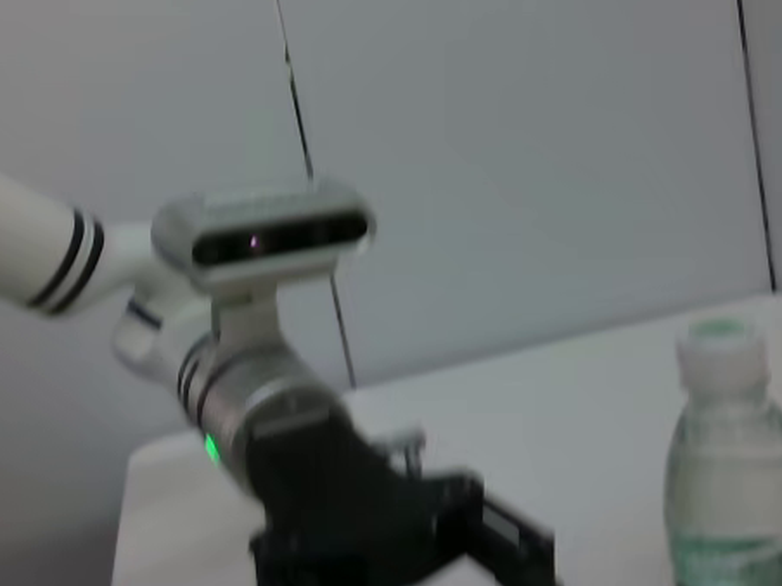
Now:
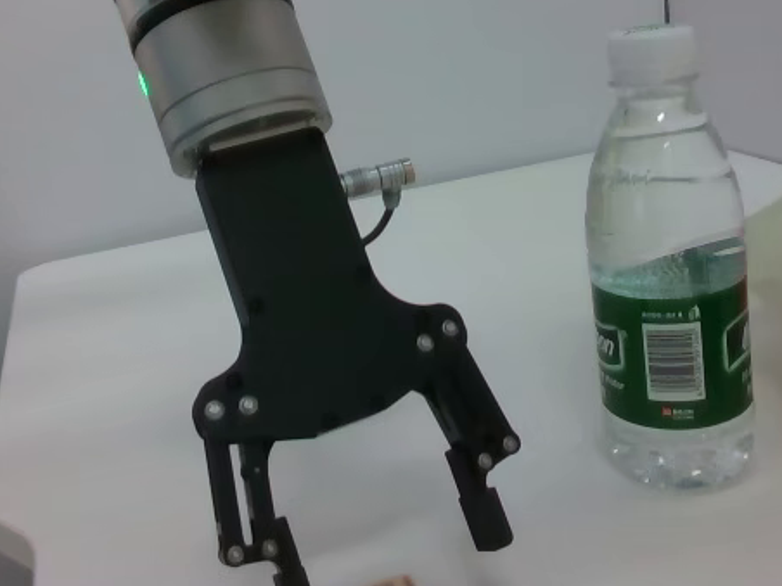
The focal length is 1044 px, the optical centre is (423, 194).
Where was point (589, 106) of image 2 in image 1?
[683, 265]
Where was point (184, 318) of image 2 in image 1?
hidden
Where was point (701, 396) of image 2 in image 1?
out of view
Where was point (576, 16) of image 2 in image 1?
[666, 178]
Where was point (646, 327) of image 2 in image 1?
out of view
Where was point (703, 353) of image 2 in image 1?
out of view
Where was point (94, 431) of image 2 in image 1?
out of view
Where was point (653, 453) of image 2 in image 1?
out of view
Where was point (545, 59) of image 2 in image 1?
[636, 221]
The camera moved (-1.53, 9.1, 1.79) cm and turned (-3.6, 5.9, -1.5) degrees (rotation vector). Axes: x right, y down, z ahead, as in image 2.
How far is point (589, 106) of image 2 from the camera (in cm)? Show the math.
Match in image 1: (683, 265)
Lens distortion: small
Corrected for the turn = (683, 265) rotated by (3.6, -5.9, 1.5) degrees = (570, 204)
Disparity in y = 204 - 106 = 98 px
Pixels from centre = 204 - 194 = 10 px
Depth = (focal length * move down - pixels from centre * move ahead) / disparity = (1044 * 9.1 - 10 * 1.79) / 98 = (9500.4 - 17.9) / 98 = 9482.5 / 98 = 96.8 cm
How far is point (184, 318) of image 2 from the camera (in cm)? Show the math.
Match in image 1: hidden, so can't triangulate
Estimated depth: about 67.3 cm
